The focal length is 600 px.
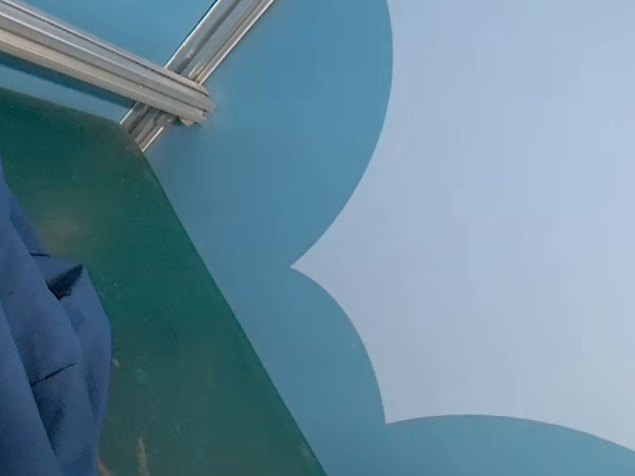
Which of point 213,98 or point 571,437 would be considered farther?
point 213,98

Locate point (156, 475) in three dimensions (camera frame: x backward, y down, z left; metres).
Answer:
(-0.428, 0.169, 0.123)

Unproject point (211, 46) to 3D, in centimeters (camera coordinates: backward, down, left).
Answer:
(-69.0, -18.1, 11.9)

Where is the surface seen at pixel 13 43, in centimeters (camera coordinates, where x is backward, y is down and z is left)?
(-48.4, -14.1, 24.2)

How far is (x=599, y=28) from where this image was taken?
613mm

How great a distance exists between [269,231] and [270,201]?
1.21 inches

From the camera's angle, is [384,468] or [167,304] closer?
[167,304]

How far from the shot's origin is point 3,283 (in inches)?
12.36

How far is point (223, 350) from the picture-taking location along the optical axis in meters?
0.626

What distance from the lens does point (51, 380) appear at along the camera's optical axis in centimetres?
31.1

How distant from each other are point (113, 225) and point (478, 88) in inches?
14.21

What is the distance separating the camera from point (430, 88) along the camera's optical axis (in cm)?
65.1

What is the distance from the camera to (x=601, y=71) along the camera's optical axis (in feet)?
2.006

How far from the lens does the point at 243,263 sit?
70.7cm

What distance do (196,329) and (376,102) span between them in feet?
0.899

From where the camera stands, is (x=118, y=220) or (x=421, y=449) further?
(x=421, y=449)

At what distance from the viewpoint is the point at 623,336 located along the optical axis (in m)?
0.602

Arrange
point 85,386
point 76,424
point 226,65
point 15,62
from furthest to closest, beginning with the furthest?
1. point 226,65
2. point 15,62
3. point 85,386
4. point 76,424

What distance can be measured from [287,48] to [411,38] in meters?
0.123

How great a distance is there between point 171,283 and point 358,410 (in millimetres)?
245

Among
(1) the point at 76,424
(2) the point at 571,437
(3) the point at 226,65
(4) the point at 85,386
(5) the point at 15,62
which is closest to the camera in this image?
(1) the point at 76,424

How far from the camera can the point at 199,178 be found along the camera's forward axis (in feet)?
2.369

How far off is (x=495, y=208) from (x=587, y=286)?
4.10 inches
